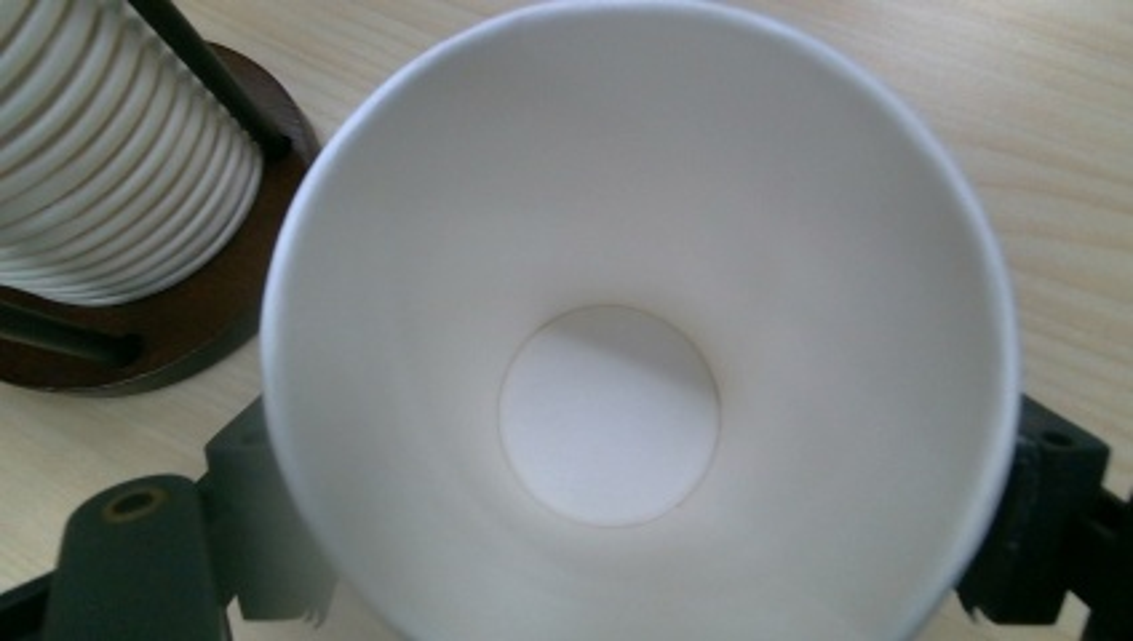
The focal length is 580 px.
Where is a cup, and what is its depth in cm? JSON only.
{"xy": [629, 308], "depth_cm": 14.5}
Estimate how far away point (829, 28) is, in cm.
17.4
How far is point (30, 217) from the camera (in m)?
0.11
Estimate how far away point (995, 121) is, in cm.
16.2
